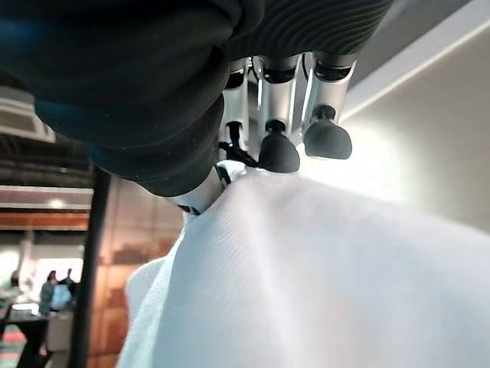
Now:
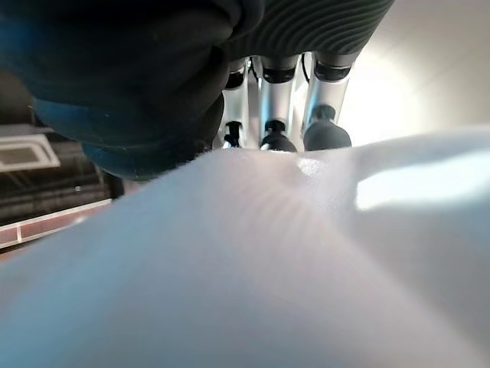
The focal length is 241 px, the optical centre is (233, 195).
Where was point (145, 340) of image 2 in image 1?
out of view
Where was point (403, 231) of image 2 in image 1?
out of view
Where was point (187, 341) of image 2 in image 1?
out of view
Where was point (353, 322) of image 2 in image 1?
out of view
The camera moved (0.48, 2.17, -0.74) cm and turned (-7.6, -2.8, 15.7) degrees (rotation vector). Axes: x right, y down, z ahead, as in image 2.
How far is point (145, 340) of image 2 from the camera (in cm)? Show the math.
Same point in image 1: out of view, so can't triangulate
Depth ≈ 3.5 cm
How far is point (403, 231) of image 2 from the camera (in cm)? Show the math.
Same point in image 1: out of view, so can't triangulate
Depth ≈ 5.6 cm
